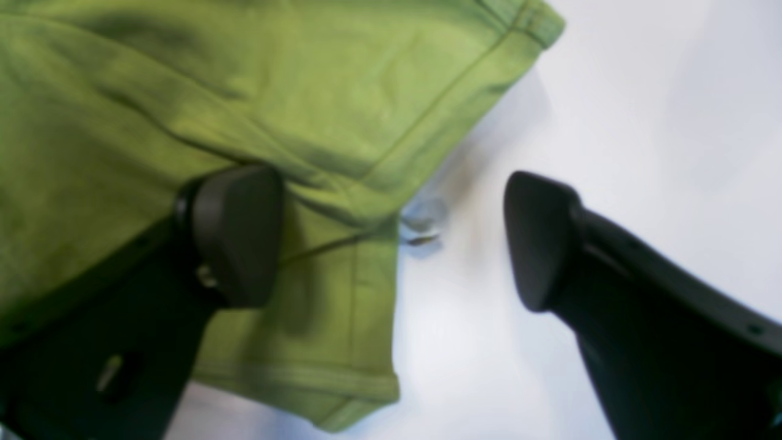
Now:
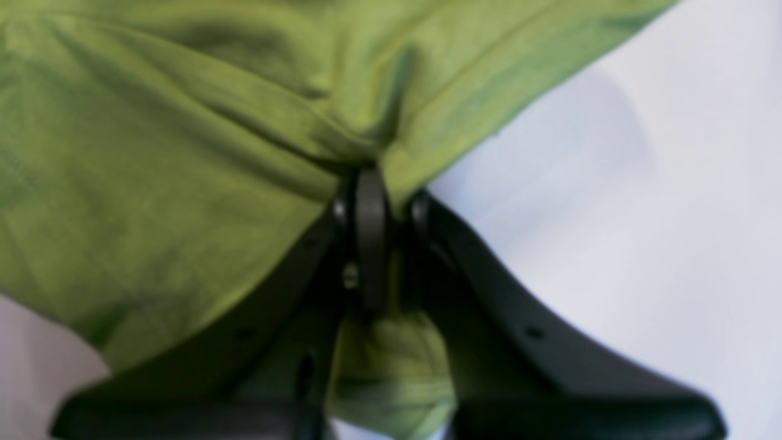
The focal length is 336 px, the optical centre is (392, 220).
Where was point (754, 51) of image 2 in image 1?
[671, 65]
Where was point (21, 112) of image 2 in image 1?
out of view
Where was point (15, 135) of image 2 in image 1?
out of view
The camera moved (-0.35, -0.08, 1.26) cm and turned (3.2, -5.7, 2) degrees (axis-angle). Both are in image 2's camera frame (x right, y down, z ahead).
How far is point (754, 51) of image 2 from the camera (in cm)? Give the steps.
Match in image 1: (671, 65)
Lens distortion: too large to triangulate
Depth ≈ 12.9 cm
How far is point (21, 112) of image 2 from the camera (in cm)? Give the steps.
Match in image 1: out of view, so can't triangulate
Depth ≈ 10.3 cm
